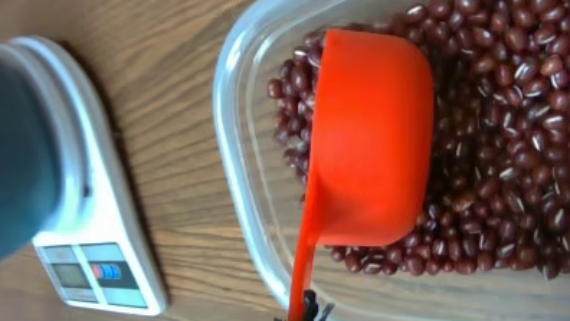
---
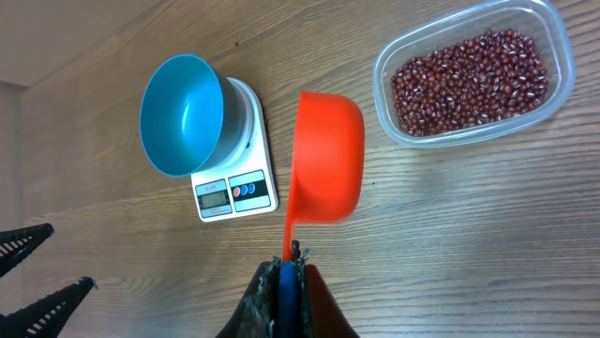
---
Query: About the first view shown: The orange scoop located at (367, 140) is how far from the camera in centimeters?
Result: 11.5 centimetres.
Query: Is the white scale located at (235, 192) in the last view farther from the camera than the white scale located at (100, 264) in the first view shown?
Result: Yes.
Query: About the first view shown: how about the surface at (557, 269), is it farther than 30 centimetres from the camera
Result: No.
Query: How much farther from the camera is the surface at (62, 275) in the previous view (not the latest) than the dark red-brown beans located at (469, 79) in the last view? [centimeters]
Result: 11.5 centimetres.
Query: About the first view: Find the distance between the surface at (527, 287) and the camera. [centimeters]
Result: 18.0 centimetres.
